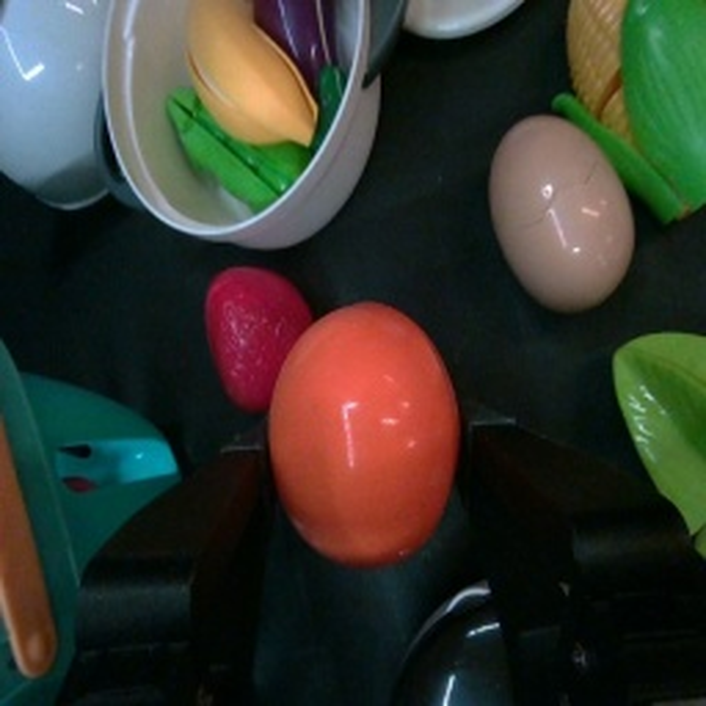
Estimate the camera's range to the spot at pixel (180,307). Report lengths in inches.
9.8 inches.

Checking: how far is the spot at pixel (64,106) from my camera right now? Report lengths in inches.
8.4 inches.

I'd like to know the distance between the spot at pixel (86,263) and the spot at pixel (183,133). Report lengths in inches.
4.2 inches.

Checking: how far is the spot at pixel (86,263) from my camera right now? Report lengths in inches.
10.5 inches.

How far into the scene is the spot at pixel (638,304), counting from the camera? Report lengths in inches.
7.2 inches.

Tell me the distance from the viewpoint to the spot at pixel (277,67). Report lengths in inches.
7.0 inches.

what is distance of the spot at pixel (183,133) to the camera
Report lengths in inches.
8.3 inches.

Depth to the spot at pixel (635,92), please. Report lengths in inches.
5.9 inches.

